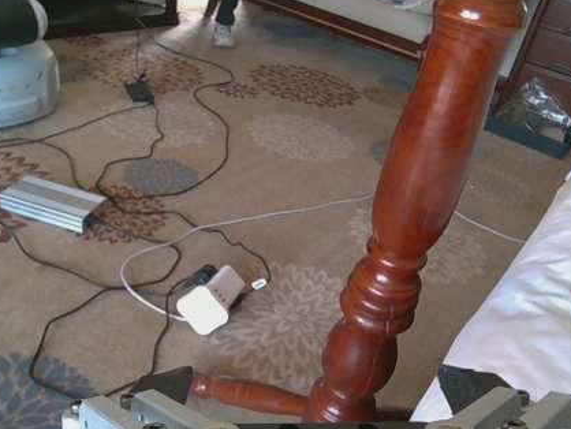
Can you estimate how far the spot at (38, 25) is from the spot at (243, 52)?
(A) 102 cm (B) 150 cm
B
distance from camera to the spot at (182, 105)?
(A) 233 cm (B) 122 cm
A
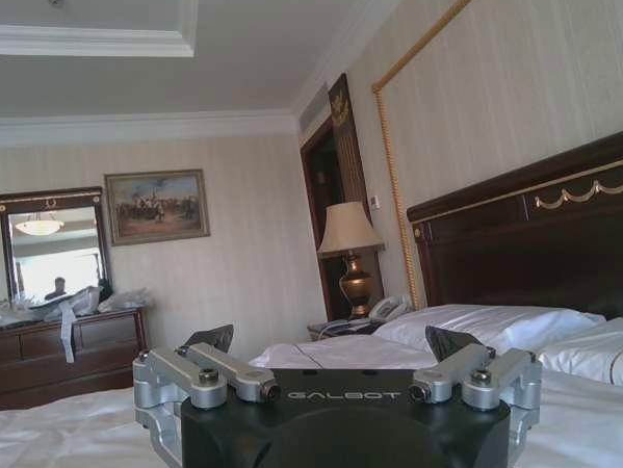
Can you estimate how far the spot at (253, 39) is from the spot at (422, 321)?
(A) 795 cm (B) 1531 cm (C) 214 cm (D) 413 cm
C
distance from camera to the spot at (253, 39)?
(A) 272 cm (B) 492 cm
A
